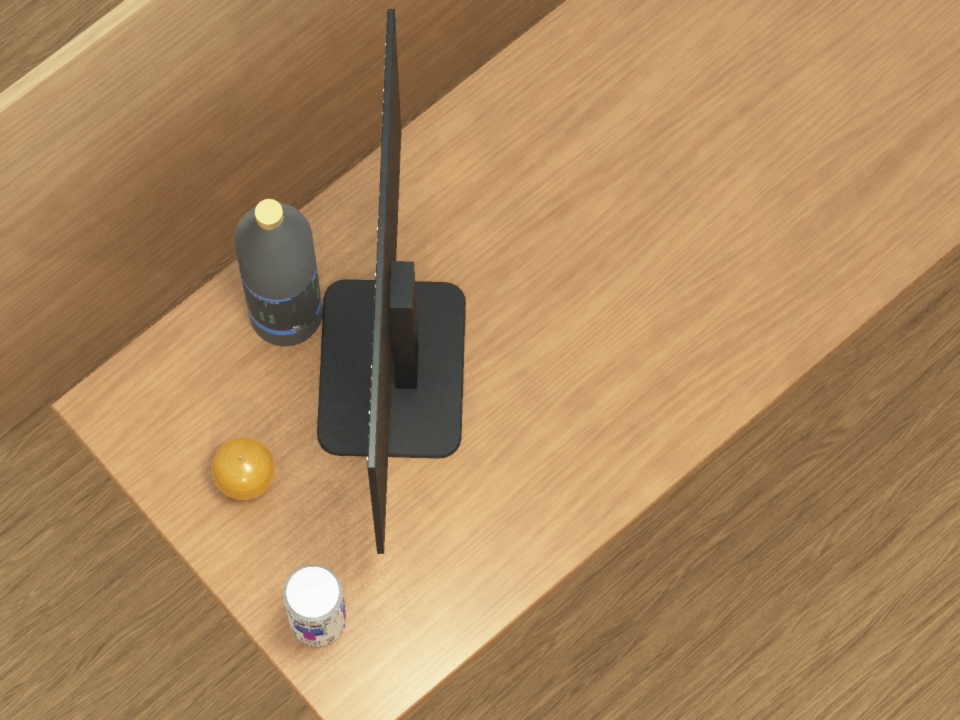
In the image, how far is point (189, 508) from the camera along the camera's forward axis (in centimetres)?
334.1

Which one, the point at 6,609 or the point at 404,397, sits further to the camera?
the point at 6,609

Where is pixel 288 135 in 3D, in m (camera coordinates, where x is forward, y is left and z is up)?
(4.072, 0.272, 0.319)

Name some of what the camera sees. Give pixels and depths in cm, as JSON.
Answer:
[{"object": "monitor", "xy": [397, 330], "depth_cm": 319.4}]

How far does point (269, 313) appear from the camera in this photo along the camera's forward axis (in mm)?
3309

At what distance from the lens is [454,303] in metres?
3.418

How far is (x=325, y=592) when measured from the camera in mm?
3182

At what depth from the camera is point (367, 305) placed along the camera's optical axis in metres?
3.417

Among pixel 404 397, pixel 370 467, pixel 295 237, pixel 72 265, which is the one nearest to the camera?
pixel 370 467

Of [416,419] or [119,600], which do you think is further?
[119,600]

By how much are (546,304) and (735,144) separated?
0.313 metres

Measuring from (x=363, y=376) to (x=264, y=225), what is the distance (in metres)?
0.320

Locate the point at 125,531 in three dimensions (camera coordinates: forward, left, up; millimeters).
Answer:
(4124, 511, -247)

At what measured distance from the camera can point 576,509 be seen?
3342 mm

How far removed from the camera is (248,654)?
4063 mm

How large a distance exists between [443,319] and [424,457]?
17.2 centimetres

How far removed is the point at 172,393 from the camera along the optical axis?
3.389 metres

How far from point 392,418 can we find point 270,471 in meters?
0.164
